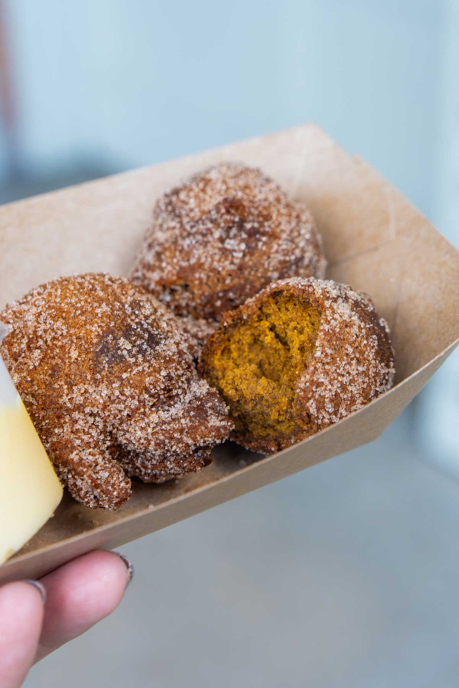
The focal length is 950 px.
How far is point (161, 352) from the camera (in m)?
0.215
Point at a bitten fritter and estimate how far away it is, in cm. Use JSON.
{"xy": [298, 361], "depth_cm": 21.3}
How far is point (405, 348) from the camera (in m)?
0.235
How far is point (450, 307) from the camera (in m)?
0.225
